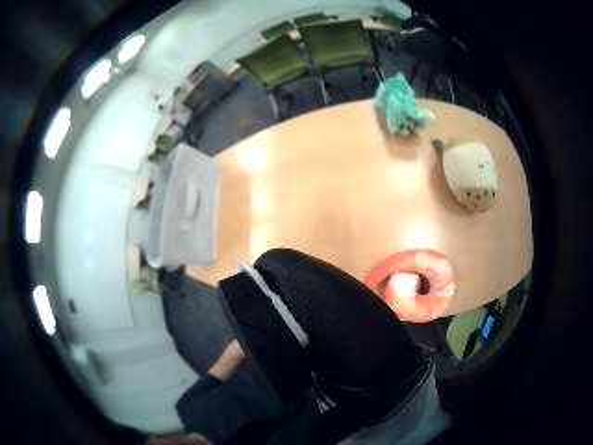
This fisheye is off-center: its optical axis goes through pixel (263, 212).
Query: Which is closest to the camera between the surface at column 165, row 312 and the surface at column 275, row 214?
Result: Between the surface at column 275, row 214 and the surface at column 165, row 312, the nearer to the camera turns out to be the surface at column 275, row 214.
Query: Camera distance of the surface at column 293, row 238?
Result: The photo places the surface at column 293, row 238 at a depth of 28.5 cm.
Query: Camera-to-surface at column 232, row 106 range?
Result: The distance between the lens and the surface at column 232, row 106 is 206.6 cm.
Query: Compare the depth of the surface at column 232, row 208 and the surface at column 282, row 119; which is closer to the camera?
Result: Of the surface at column 232, row 208 and the surface at column 282, row 119, the camera is closer to the surface at column 232, row 208.
